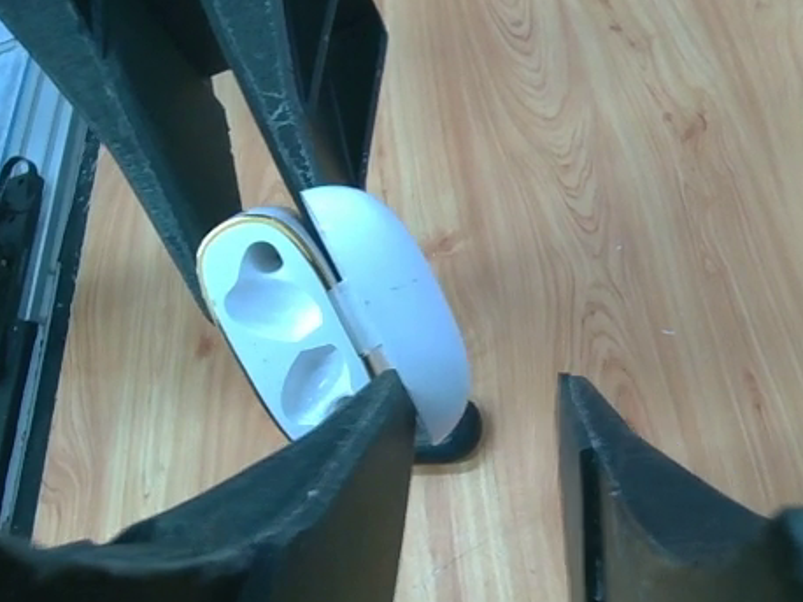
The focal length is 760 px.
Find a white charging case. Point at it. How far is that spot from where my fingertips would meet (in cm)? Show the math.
Where the fingertips would meet: at (484, 392), depth ≈ 14.9 cm
White charging case: at (318, 330), depth ≈ 14.2 cm
Ahead = object depth - fingertip depth = 14.2 - 14.9 = -0.7 cm
Right of the fingertips ≈ -3.1 cm
Down from the fingertips ≈ -1.2 cm
Total distance = √(ahead² + right² + down²) = √((-0.7)² + (-3.1)² + (-1.2)²) = 3.4 cm
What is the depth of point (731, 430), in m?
0.385
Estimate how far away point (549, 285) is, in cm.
45.5
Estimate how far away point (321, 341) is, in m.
0.142
